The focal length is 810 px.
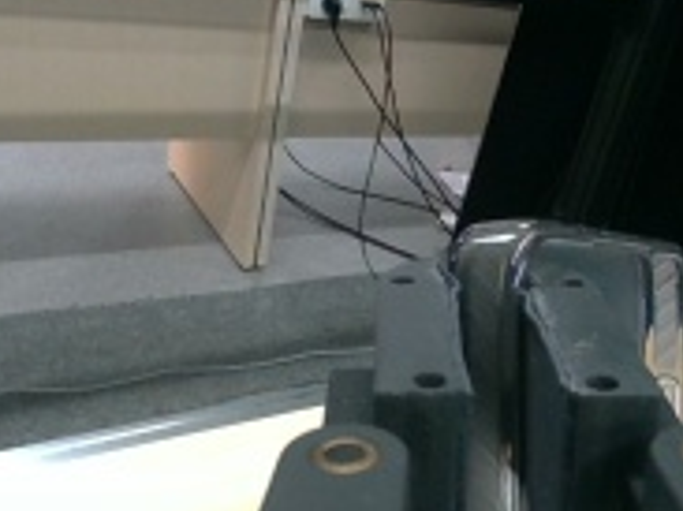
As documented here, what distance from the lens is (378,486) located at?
0.221 feet

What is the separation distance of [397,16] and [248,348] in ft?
2.505

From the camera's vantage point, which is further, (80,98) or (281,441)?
(80,98)

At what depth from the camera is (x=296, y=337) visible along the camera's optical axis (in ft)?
5.693

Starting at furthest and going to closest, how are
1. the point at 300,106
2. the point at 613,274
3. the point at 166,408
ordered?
1. the point at 300,106
2. the point at 166,408
3. the point at 613,274

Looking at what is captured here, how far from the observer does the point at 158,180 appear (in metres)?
2.287

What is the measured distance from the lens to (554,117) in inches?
60.62

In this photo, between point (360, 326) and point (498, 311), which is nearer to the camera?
point (498, 311)

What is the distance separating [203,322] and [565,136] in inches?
32.81

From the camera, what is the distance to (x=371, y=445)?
2.88 inches

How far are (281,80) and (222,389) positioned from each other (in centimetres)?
64.1

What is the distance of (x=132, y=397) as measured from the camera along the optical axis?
1501 mm

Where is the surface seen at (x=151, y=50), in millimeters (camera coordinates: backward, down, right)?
(-1590, -391, -358)

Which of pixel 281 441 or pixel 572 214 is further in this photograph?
pixel 572 214

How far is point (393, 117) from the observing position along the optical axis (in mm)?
1824

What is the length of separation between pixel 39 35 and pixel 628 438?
5.173 feet

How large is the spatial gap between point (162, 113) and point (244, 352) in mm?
508

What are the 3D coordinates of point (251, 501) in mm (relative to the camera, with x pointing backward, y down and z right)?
(-436, 132, -47)

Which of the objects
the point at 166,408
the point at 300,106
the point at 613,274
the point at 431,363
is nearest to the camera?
the point at 431,363

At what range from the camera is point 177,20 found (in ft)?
5.168

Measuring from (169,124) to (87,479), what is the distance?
133.4 centimetres

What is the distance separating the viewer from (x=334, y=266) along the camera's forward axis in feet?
6.623

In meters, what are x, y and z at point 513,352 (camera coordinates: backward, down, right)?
(-0.101, 0.012, 0.022)
